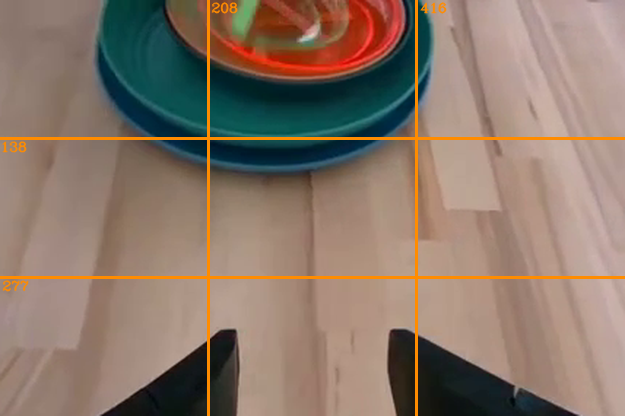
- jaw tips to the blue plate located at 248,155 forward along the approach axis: 230mm.
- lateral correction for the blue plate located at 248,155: Left.
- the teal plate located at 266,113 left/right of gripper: Left.
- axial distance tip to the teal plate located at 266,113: 259mm.
